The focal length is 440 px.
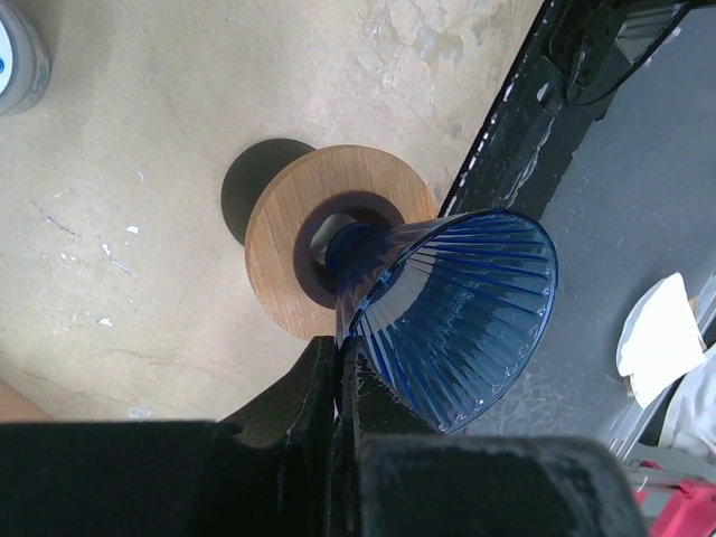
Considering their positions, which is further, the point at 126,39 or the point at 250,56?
the point at 250,56

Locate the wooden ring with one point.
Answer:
(280, 257)

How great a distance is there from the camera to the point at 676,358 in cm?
62.5

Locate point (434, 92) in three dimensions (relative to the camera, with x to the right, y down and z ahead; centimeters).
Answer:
(5.9, -15.0, 36.2)

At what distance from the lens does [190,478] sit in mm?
32

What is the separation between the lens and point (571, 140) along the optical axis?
43.7 cm

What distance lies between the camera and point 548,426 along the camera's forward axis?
0.60 m

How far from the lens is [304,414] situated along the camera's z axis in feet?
0.26

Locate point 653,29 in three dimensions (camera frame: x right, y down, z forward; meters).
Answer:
(0.277, -0.232, 0.411)

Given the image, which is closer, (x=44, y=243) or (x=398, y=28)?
(x=44, y=243)

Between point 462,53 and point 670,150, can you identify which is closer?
point 462,53

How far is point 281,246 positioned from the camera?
0.20 metres

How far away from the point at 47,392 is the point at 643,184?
62.6 centimetres

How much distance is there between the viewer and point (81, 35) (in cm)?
25.1

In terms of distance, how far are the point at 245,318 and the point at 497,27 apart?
0.32 meters

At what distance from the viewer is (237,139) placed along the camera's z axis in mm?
308

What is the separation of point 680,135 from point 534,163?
0.23 m

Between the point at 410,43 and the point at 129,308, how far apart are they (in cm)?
29.3
